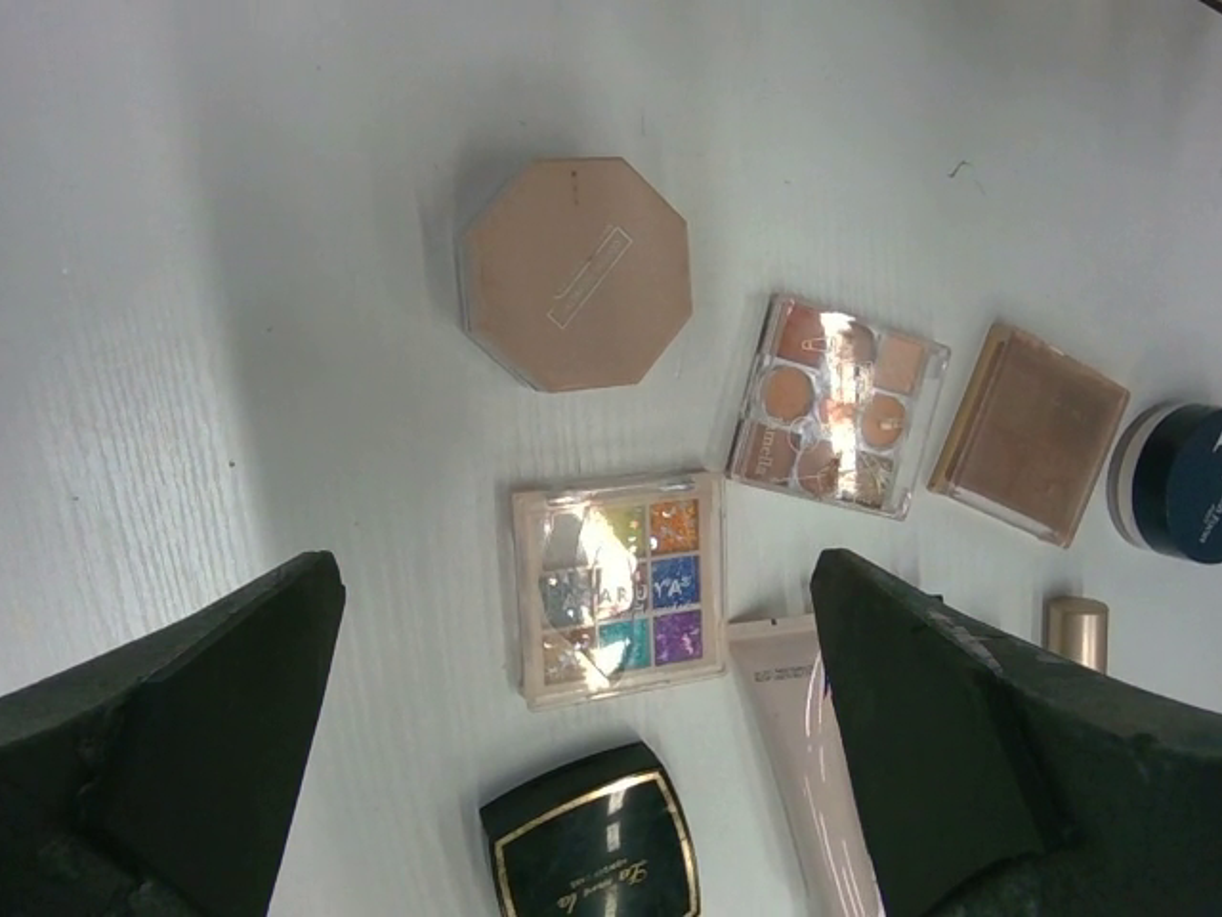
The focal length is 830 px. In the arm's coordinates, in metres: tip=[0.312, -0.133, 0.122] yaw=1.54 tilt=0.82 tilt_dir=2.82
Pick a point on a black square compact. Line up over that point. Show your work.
Black square compact: at (592, 858)
Spot straight below the gripper: (472, 485)
Gap right in the picture: about 0.035 m
Gap up in the picture: about -0.123 m
Picture right, in the arm's axes = (cos(yaw), sin(yaw)) = (cos(1.54), sin(1.54)) = (0.031, 1.000)
Picture up, in the arm's axes = (-sin(yaw), cos(yaw)) = (-1.000, 0.031)
Move = gap right * picture right + gap up * picture up = 0.035 * (0.031, 1.000) + (-0.123) * (-1.000, 0.031) = (0.124, 0.031) m
Target = tip + move = (0.312, -0.133) + (0.124, 0.031) = (0.436, -0.102) m
Distance to move = sqrt(0.124^2 + 0.031^2) = 0.128 m
Lined up before moving (within 0.02 m)? 0.128 >= 0.02, so no
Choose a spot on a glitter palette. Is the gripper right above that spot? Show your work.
Glitter palette: at (621, 558)
Spot straight below the gripper: (472, 485)
Gap right in the picture: about 0.048 m
Gap up in the picture: about -0.027 m
Picture right, in the arm's axes = (cos(yaw), sin(yaw)) = (cos(1.54), sin(1.54)) = (0.031, 1.000)
Picture up, in the arm's axes = (-sin(yaw), cos(yaw)) = (-1.000, 0.031)
Move = gap right * picture right + gap up * picture up = 0.048 * (0.031, 1.000) + (-0.027) * (-1.000, 0.031) = (0.028, 0.047) m
Target = tip + move = (0.312, -0.133) + (0.028, 0.047) = (0.340, -0.086) m
Distance to move = sqrt(0.028^2 + 0.047^2) = 0.055 m
Lined up (within 0.02 m)? 0.055 >= 0.02, so no
